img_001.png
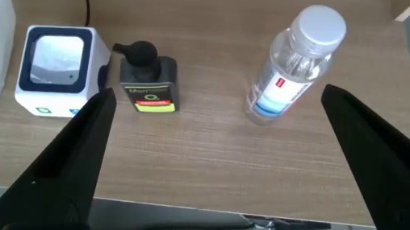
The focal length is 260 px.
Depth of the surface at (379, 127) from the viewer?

about 0.096 metres

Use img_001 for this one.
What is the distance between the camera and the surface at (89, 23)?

about 0.436 metres

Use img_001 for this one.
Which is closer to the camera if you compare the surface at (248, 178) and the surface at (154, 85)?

the surface at (154, 85)

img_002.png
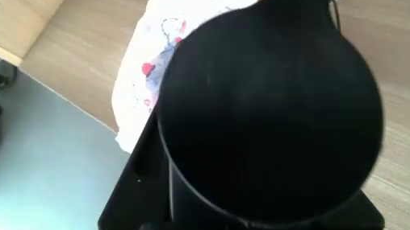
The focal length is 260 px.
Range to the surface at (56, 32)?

about 0.649 metres

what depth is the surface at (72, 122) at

about 1.444 metres

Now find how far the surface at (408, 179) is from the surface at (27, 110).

about 1.803 metres

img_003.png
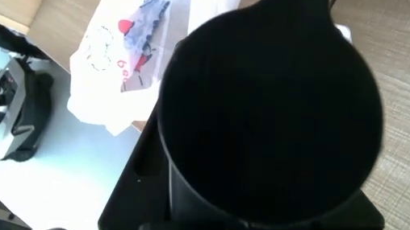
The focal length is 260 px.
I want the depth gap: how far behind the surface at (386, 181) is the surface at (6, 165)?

about 1.648 metres

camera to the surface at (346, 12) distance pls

about 0.302 metres

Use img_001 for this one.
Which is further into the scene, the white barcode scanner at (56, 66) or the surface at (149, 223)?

the surface at (149, 223)

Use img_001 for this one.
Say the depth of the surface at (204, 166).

about 0.370 metres

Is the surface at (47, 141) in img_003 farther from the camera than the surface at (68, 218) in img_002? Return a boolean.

true

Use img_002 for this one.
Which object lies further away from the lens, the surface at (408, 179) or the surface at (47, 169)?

the surface at (47, 169)

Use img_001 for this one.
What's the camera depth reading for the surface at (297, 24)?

about 0.219 metres

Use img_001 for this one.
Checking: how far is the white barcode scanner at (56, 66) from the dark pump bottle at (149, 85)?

about 0.140 metres

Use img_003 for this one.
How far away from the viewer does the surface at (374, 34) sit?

about 0.284 metres

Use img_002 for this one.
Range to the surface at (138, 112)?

about 0.462 metres

